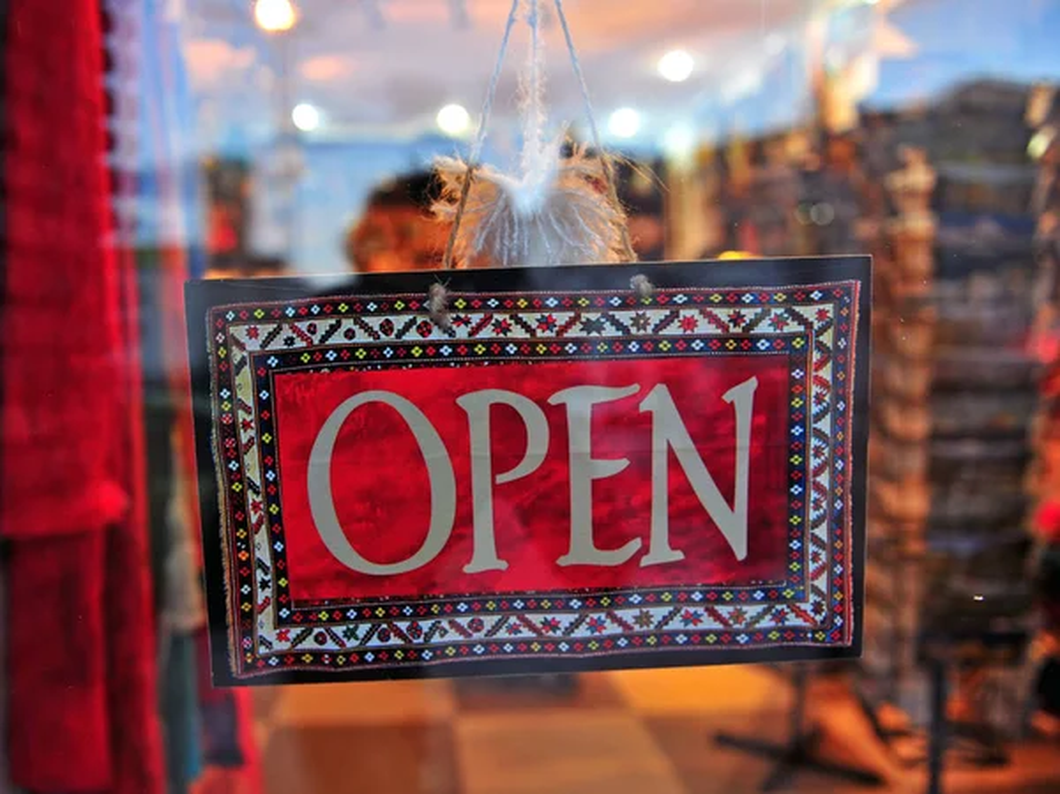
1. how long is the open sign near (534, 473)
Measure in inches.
11.6 in
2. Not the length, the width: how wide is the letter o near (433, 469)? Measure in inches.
2.6 in
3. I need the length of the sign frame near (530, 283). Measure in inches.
11.5 in
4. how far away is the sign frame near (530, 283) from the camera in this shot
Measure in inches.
18.6 in
